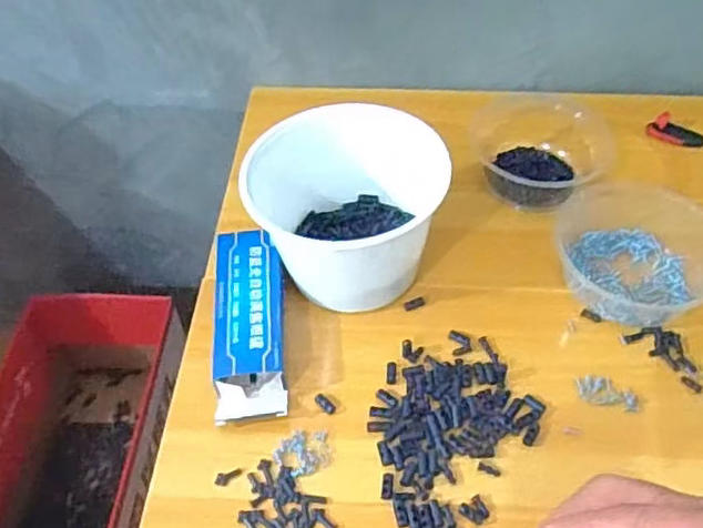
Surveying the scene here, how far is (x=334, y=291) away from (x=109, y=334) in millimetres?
635

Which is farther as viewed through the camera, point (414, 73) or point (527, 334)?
point (414, 73)

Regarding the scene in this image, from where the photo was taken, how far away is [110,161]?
91.5 centimetres

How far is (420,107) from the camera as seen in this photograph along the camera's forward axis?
0.757 m

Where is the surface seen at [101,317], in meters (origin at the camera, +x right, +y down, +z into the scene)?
(-0.389, 0.084, 1.080)

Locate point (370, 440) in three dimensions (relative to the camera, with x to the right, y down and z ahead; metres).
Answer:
(0.015, 0.135, 0.529)

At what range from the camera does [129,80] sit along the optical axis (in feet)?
2.701

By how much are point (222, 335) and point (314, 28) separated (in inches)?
14.57

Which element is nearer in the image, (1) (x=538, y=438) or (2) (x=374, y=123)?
(1) (x=538, y=438)

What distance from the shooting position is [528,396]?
0.546 meters

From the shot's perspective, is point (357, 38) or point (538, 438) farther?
point (357, 38)

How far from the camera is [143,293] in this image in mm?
1113

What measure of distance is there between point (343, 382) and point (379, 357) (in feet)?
0.124

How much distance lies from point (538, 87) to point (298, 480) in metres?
0.519

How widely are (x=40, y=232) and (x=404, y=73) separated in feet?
2.036

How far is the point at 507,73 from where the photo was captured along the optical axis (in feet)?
2.537

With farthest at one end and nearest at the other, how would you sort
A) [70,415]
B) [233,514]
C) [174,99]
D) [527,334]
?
[70,415] > [174,99] > [527,334] > [233,514]

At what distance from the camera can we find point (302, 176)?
0.639 metres

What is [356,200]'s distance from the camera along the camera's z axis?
66.4cm

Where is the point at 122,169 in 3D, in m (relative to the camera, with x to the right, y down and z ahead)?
(-0.306, -0.127, 0.927)

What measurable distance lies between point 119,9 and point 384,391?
1.683ft

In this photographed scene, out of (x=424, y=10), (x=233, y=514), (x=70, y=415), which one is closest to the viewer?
(x=233, y=514)

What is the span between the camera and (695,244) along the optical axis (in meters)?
0.594
